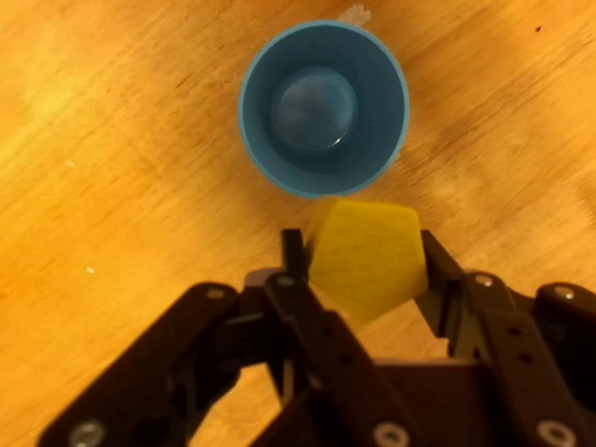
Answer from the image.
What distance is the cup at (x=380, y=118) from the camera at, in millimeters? 239 mm
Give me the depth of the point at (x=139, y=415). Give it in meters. 0.079 m
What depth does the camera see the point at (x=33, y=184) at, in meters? 0.299 m
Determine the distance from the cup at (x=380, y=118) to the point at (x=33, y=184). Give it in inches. 9.1 in
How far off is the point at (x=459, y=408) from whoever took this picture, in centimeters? 8.5 cm
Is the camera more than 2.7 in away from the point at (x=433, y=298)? Yes
